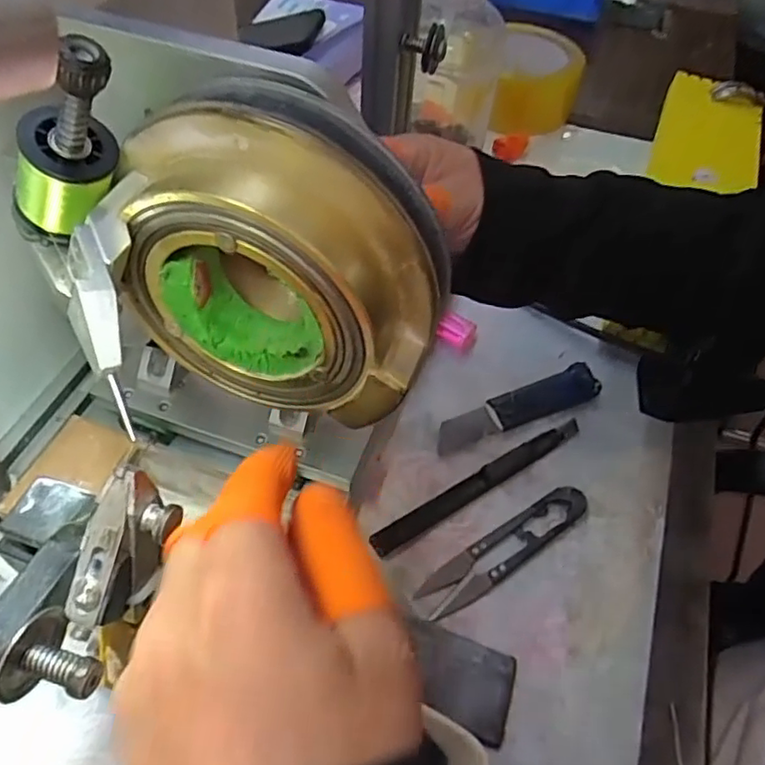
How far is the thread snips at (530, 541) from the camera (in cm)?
32.2
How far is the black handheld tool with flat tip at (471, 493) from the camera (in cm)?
34.5
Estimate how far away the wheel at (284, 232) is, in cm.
21.9
